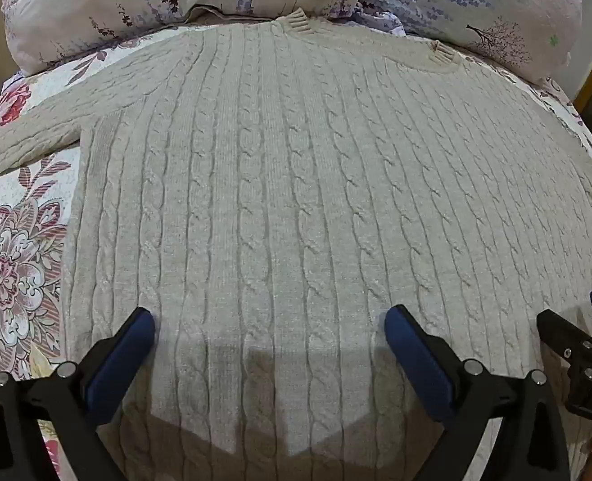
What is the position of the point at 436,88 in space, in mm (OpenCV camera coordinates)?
(130, -135, 199)

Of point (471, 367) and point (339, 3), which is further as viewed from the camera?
point (339, 3)

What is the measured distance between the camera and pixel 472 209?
14.0 centimetres

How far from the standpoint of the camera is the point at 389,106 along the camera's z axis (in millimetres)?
174

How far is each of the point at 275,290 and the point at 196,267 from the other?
0.116ft

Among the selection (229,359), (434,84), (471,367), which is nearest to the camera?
(471,367)

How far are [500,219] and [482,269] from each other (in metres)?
0.04

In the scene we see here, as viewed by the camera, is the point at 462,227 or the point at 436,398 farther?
the point at 462,227

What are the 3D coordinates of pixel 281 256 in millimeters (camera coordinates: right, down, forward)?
(-6, 7, 119)

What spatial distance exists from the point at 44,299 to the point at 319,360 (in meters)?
0.15

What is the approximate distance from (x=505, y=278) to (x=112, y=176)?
0.23 metres

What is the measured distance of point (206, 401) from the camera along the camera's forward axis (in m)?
0.09

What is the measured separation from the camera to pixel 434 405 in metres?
0.07

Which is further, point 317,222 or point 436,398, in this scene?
point 317,222

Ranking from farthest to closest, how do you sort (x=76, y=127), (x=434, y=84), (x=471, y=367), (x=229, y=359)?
(x=434, y=84)
(x=76, y=127)
(x=229, y=359)
(x=471, y=367)

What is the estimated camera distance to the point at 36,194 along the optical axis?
130 mm

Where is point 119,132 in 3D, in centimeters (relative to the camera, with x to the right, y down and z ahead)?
(-11.2, -7.1, 14.3)

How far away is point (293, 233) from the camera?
12.4 centimetres

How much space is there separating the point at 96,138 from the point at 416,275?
206 mm

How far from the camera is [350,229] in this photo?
127 millimetres

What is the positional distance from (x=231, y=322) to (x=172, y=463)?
0.07 meters

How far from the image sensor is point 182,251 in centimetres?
11.6

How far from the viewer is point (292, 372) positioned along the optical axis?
3.96 inches
